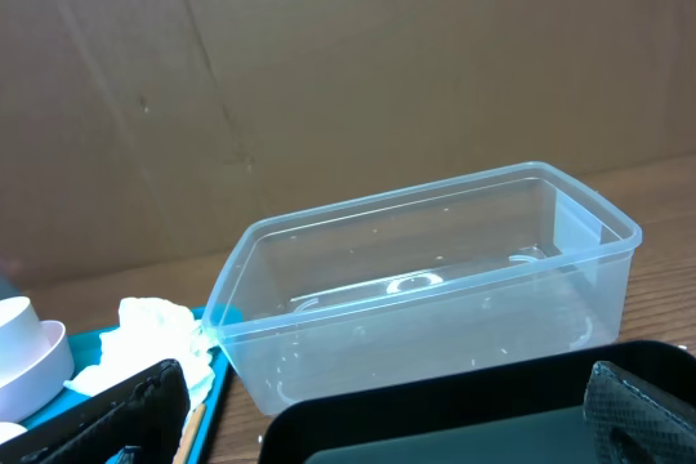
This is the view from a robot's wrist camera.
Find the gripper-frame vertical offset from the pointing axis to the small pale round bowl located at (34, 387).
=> 0.209m down
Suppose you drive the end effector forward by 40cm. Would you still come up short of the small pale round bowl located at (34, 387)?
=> no
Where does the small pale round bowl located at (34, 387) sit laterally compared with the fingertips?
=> 0.313m left
